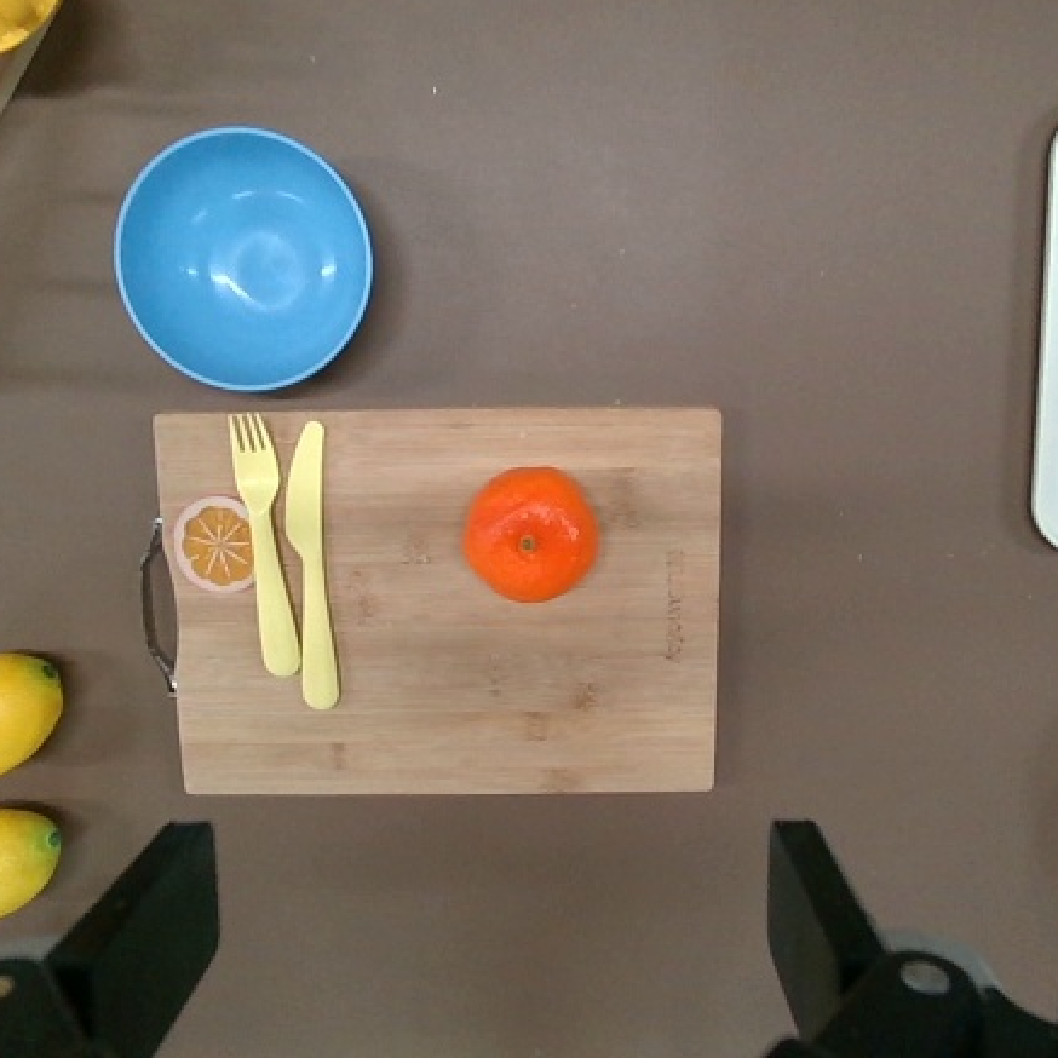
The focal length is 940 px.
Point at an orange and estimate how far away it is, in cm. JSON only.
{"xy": [533, 536], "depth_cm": 49.0}
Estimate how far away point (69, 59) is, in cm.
52.1
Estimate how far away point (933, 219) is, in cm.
53.4
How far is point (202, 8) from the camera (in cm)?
51.7
